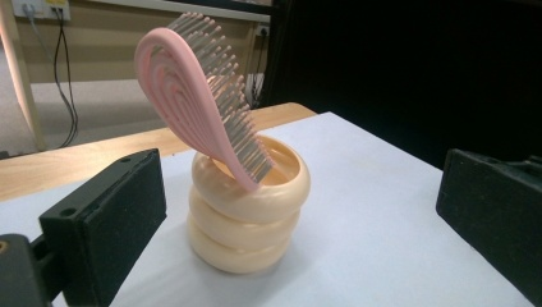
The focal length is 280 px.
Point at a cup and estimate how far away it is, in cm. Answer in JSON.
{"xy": [247, 211], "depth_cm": 20.7}
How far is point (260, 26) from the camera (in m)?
1.691
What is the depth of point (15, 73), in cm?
124.1
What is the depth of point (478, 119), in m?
0.981
